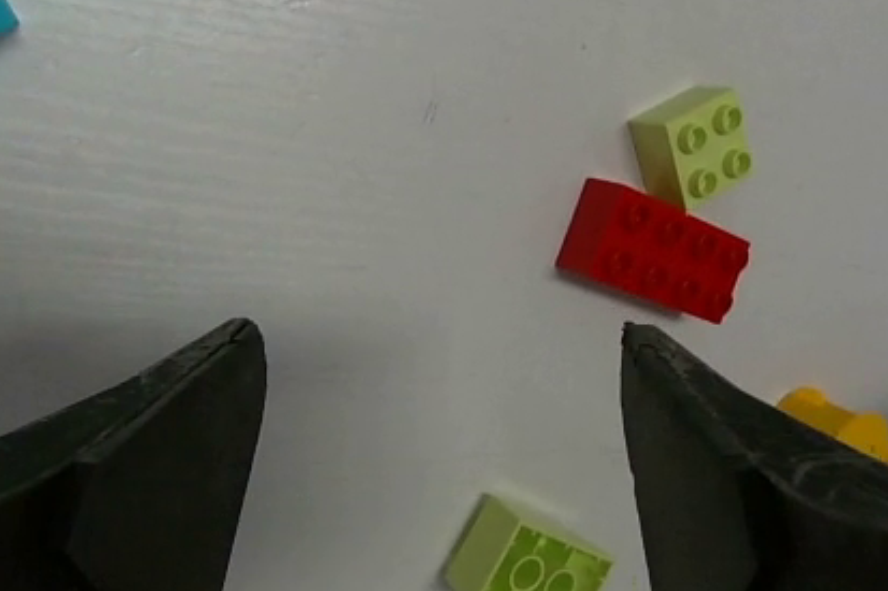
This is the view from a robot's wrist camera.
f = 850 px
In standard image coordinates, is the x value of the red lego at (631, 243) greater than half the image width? yes
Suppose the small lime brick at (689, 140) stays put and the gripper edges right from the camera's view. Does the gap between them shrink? yes
